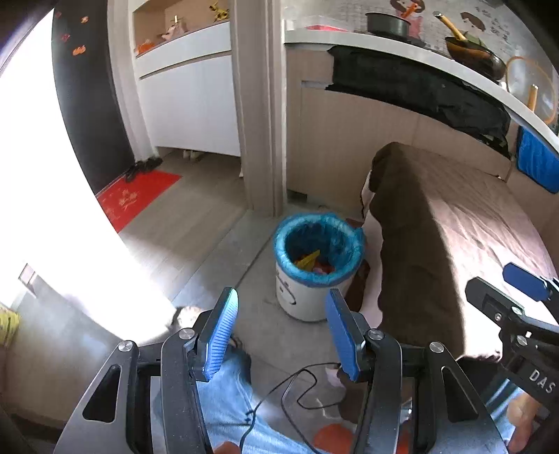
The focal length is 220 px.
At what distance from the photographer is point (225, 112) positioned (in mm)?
1027

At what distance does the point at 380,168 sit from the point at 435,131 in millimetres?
275

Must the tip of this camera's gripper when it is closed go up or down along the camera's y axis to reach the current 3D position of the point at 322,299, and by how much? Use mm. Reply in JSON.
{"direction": "down", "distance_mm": 139}

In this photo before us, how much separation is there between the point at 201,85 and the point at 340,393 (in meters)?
1.549

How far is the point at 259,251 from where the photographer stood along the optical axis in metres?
0.919

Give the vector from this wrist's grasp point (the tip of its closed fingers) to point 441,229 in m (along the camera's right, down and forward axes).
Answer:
(0.269, -0.046, 0.157)

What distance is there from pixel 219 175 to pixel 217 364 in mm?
1381

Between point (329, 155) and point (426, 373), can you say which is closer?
point (426, 373)

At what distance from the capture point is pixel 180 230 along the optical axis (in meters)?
1.014

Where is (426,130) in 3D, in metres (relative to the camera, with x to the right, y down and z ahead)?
(0.508, -0.370, 0.553)

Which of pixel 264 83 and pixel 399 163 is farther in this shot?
pixel 264 83

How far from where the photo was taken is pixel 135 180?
1375mm

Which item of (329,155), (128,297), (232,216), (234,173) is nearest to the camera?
(128,297)

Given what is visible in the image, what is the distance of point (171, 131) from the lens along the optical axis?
1294 mm

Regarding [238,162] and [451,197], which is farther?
[238,162]

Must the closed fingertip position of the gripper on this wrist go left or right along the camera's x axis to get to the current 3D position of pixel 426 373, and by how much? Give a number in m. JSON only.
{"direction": "right", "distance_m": 0.054}

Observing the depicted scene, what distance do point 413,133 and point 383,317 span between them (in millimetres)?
619

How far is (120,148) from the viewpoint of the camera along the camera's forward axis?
4.261ft

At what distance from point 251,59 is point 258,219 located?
722 millimetres

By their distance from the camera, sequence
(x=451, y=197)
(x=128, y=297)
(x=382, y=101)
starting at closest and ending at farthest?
(x=451, y=197)
(x=128, y=297)
(x=382, y=101)

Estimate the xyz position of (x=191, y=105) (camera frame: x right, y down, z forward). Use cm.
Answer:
(-54.7, -80.5, 106.9)

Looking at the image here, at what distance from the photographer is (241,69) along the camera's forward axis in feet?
1.888

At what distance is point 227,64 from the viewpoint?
2.593 ft

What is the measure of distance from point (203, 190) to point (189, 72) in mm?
750

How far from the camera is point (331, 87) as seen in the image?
0.624 m

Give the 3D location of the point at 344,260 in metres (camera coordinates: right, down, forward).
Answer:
(0.180, 0.068, 0.589)

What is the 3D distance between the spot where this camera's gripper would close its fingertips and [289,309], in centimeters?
58.5
